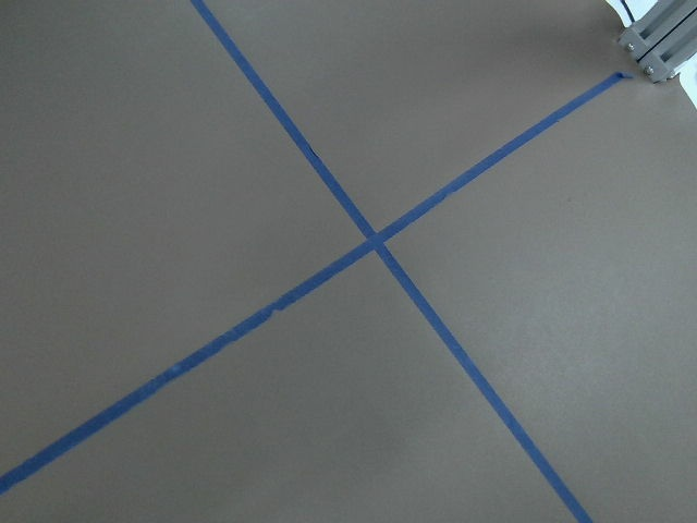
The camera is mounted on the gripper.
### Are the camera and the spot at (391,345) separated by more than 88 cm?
No

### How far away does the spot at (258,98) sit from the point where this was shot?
Approximately 44 cm.

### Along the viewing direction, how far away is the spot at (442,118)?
It's roughly 48 cm from the lens.

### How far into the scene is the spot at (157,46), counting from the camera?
I'd estimate 44 cm.

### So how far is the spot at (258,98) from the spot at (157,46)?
roughly 10 cm

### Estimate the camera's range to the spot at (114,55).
43 cm or so.

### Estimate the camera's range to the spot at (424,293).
Maybe 42 cm.

